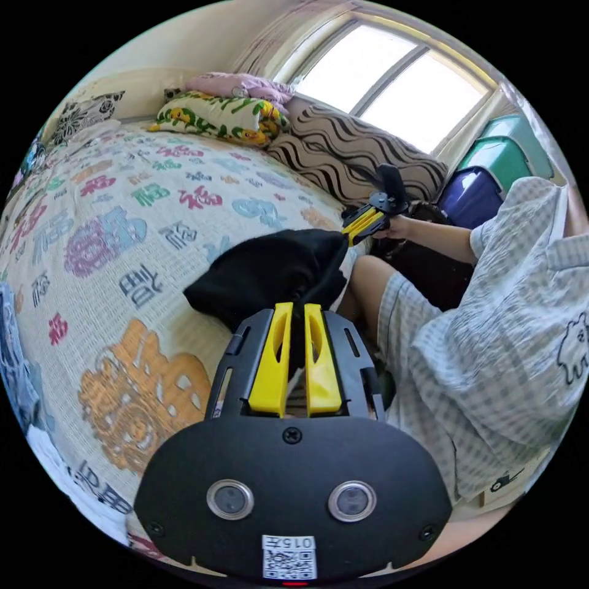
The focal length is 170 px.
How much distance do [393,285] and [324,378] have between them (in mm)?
471

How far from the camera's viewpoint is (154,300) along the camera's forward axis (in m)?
0.214

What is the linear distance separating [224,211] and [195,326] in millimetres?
315

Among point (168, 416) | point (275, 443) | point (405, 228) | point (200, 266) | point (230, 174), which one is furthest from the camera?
point (230, 174)

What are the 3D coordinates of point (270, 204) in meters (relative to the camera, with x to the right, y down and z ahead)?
(-0.085, -0.319, 0.519)

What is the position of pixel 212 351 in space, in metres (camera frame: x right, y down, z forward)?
(-0.122, 0.073, 0.228)

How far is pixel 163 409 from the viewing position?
6.00 inches

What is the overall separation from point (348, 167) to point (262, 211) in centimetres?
80.9

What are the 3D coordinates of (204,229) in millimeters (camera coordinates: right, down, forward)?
(-203, -156, 329)

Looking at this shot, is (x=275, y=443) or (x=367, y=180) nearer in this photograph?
(x=275, y=443)

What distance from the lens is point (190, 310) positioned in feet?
0.785

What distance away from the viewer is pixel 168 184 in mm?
342

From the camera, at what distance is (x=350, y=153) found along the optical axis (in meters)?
0.807

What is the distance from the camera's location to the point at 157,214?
0.283 meters

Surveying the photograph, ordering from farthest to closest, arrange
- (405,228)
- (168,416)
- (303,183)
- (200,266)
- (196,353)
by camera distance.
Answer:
(303,183) → (405,228) → (200,266) → (196,353) → (168,416)

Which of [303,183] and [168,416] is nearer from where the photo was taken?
[168,416]

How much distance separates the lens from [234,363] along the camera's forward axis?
77mm

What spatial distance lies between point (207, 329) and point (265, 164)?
982 millimetres

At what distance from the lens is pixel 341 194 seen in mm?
942

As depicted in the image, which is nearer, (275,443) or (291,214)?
(275,443)

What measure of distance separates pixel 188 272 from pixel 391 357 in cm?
49.0

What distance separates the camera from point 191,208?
0.341 metres

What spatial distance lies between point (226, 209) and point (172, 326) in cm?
33.6
